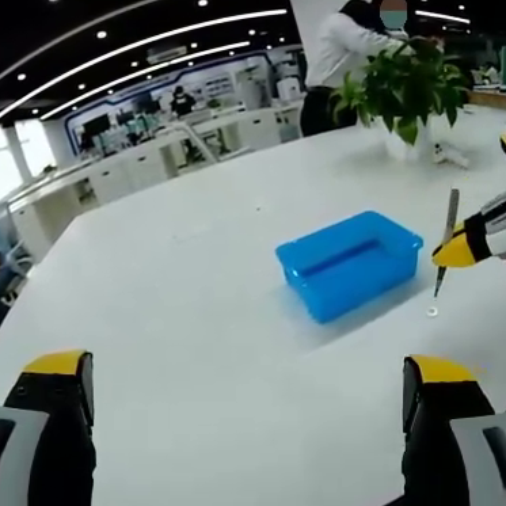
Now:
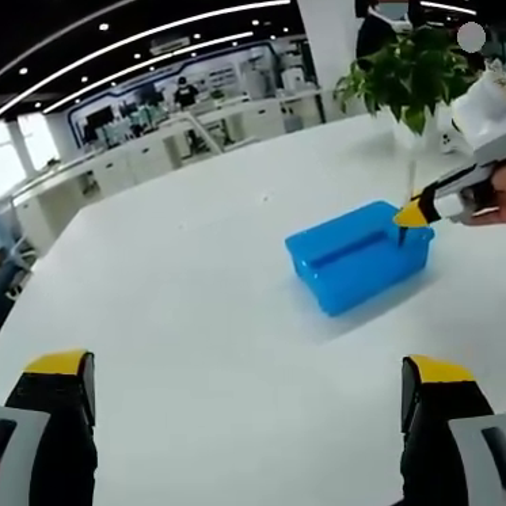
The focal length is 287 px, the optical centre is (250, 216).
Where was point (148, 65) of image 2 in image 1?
[145, 74]
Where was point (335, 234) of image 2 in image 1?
[326, 243]
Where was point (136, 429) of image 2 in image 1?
[130, 431]
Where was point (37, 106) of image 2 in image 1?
[34, 112]
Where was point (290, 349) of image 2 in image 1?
[281, 355]
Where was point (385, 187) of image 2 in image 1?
[377, 197]
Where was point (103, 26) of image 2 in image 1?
[101, 34]
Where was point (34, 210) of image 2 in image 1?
[30, 217]
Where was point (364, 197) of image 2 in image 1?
[355, 207]
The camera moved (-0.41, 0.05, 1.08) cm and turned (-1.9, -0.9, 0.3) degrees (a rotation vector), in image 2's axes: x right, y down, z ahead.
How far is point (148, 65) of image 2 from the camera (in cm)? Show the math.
Same point in image 1: (145, 74)
Lens distortion: too large to triangulate
Estimated depth ≈ 440.6 cm
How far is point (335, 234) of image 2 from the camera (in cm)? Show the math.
Same point in image 1: (326, 243)
Lens distortion: small
With the camera's turn undone = (326, 243) rotated by (1.9, 0.9, -0.3) degrees = (331, 233)
Shift in x = 331 − 335 = -4 px, too small to triangulate
Estimated depth ≈ 39.3 cm
